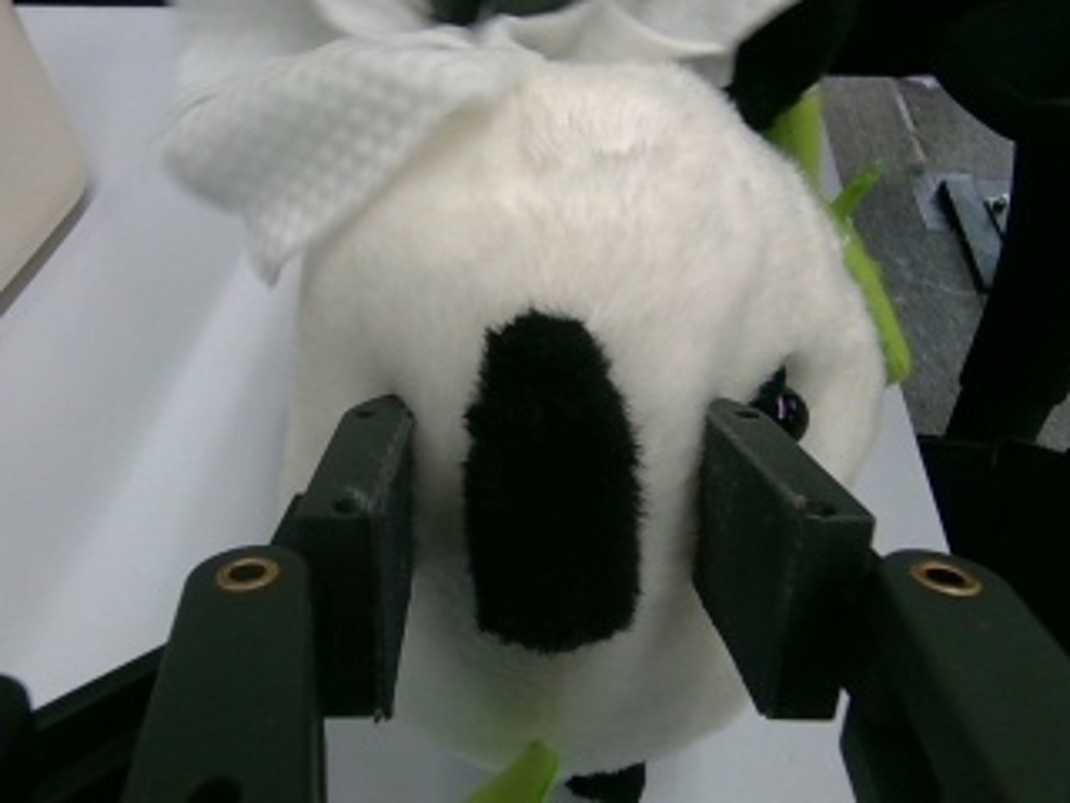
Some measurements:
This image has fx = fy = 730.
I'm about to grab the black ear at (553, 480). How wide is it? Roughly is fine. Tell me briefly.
About 0.02 m.
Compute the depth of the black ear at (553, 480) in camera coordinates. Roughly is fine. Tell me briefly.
0.09 m or so.
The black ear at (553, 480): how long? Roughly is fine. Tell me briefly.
Estimated 0.04 m.
